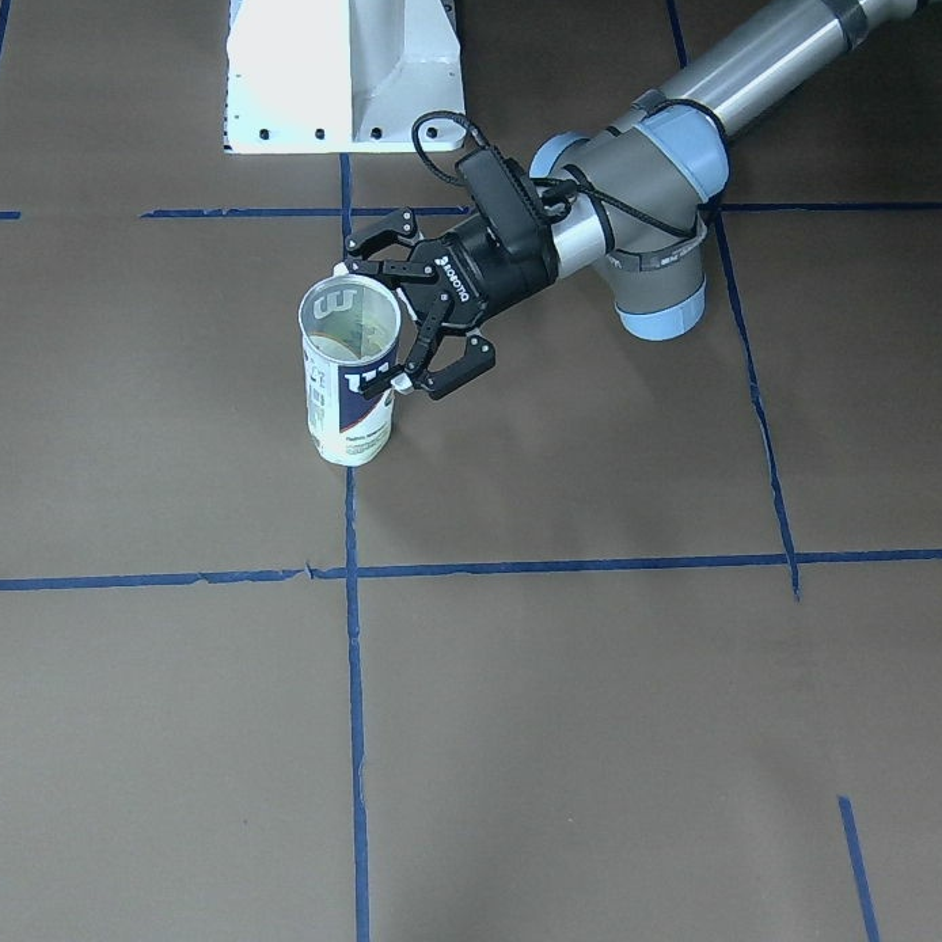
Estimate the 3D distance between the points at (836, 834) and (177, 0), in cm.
111.5
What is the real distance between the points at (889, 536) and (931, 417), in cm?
14.4
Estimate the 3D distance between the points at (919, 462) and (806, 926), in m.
0.441
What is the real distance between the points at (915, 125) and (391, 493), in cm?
75.9
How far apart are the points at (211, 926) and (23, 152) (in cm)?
79.4
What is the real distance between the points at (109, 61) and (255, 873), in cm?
87.7
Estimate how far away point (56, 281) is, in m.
0.946
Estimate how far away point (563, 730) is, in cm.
78.5
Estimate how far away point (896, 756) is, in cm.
78.6
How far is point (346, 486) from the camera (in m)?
0.868
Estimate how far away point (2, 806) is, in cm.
74.6
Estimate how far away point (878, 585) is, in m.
0.854
